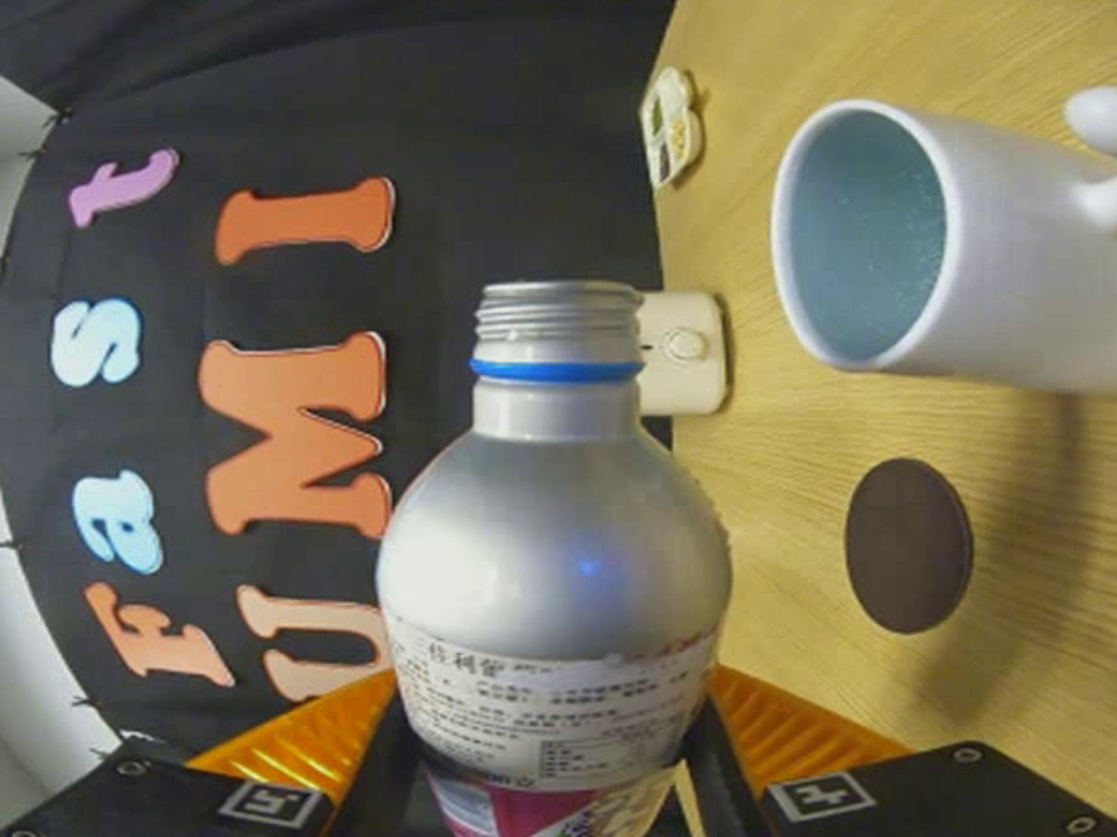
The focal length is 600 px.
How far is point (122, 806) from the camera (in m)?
0.06
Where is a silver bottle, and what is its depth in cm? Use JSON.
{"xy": [551, 561], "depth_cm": 8.6}
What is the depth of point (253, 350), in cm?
79.1
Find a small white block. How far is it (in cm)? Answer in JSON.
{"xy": [685, 352], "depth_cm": 43.2}
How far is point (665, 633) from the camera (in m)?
0.09
